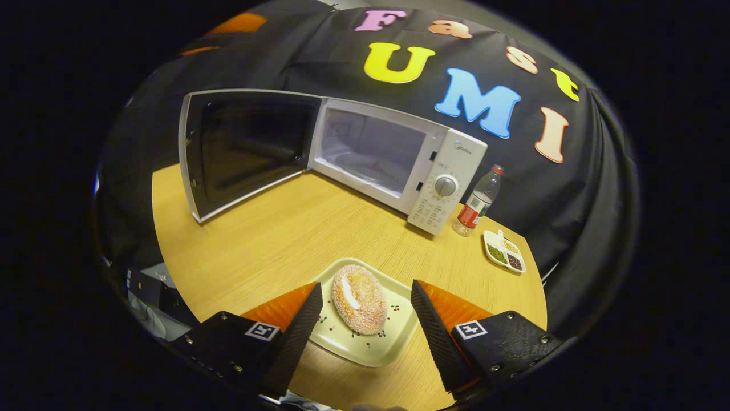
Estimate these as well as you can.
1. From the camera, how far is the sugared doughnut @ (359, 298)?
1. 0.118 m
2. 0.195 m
2.
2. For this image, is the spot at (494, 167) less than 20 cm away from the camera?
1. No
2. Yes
1.
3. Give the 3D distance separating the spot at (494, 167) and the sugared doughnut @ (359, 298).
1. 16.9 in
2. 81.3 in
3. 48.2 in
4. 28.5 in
1.
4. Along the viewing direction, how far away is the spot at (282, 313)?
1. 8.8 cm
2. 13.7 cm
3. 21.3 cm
1.
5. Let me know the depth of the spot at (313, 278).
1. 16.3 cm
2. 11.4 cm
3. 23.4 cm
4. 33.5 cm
3.
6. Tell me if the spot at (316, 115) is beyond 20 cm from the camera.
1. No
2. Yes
2.
